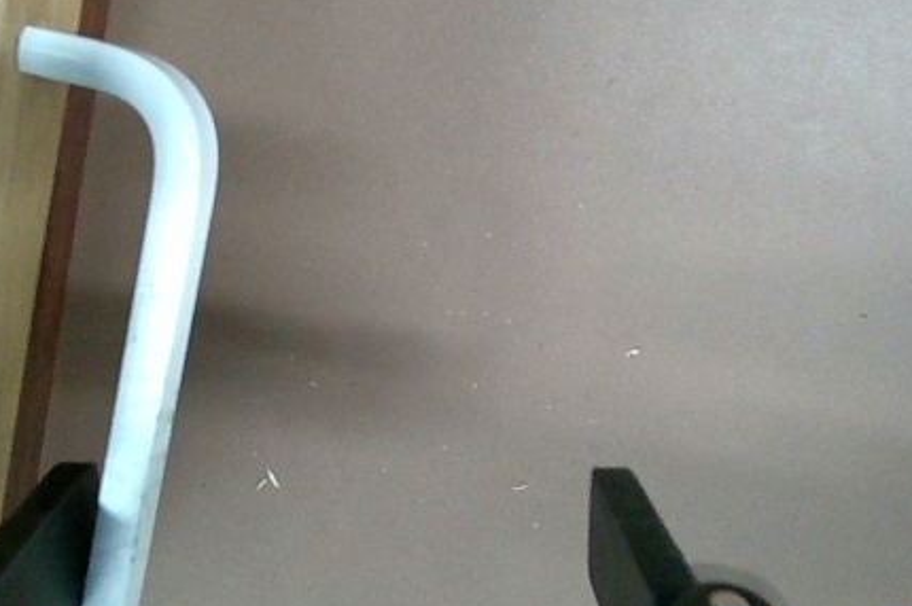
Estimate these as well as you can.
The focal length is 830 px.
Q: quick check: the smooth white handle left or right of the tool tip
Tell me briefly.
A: Easy: left.
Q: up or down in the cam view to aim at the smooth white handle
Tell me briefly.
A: Needs to go up.
